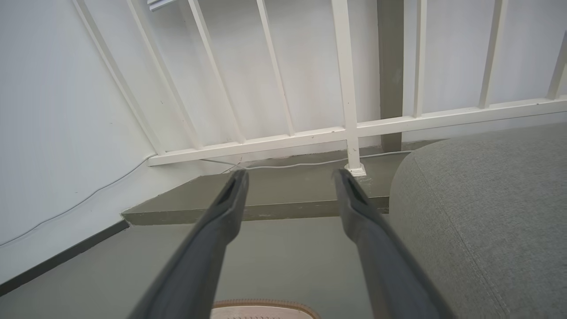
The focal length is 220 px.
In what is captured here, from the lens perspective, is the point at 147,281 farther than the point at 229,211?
Yes

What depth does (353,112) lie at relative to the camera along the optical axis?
0.670 m

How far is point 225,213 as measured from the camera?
80 millimetres

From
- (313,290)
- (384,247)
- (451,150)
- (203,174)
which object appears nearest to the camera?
(384,247)

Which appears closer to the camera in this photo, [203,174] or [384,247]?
[384,247]

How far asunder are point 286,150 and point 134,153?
2.114 ft

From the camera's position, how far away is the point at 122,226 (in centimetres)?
93.9

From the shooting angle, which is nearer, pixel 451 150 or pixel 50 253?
pixel 451 150

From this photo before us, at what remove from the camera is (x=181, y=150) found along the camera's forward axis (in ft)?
2.957

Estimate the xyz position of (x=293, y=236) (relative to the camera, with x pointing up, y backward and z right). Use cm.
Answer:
(-24.4, -68.9, 3.3)

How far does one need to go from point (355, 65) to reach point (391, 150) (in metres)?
0.364

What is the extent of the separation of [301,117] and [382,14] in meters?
0.460

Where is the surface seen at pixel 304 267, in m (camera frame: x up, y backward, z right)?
(-0.295, -0.591, 0.057)

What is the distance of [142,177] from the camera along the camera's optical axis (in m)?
0.927

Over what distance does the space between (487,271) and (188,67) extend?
1049mm

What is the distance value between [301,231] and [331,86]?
574mm

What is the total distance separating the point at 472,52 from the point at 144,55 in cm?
114.3

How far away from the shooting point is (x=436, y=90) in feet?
2.517

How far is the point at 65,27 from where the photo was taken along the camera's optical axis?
64.9cm

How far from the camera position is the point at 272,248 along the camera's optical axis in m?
0.670

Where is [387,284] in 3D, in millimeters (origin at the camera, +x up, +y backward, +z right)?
(-34, -59, 29)

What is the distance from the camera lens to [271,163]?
100.0cm

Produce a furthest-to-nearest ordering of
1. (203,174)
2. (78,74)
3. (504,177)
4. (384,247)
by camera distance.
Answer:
(203,174) > (78,74) > (504,177) > (384,247)
